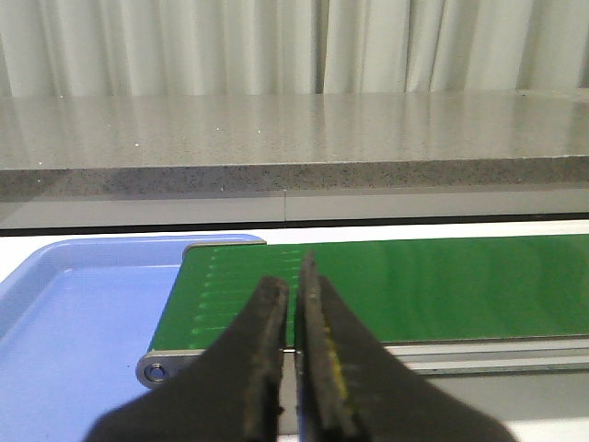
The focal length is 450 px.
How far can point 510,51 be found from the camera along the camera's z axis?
1169 mm

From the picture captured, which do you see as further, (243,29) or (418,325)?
(243,29)

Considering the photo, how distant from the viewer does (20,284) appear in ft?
1.500

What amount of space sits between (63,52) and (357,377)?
125.4cm

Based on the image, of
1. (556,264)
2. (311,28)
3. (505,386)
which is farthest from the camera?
(311,28)

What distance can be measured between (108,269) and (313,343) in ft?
1.638

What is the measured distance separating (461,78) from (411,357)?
108.1cm

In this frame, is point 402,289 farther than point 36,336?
No

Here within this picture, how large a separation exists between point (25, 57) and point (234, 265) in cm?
101.9

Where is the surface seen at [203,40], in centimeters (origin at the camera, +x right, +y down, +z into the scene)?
(-22.8, -39.9, 113.0)

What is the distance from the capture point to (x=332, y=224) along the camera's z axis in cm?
64.2

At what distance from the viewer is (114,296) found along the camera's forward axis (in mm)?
480

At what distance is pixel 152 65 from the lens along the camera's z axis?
1.159m

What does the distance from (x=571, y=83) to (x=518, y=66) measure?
16.5cm

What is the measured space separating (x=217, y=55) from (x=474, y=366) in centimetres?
103.7

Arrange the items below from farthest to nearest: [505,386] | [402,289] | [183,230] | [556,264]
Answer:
[183,230]
[556,264]
[402,289]
[505,386]

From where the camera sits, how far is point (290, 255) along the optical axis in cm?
41.9

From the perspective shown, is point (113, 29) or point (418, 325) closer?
point (418, 325)

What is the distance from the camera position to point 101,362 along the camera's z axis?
1.270 ft

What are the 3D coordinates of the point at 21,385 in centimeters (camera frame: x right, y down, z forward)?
(-21.9, 14.8, 36.4)

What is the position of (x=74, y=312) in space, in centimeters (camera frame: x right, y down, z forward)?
(-22.0, 11.2, 45.3)

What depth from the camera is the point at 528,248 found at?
0.422 meters

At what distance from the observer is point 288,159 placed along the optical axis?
616mm
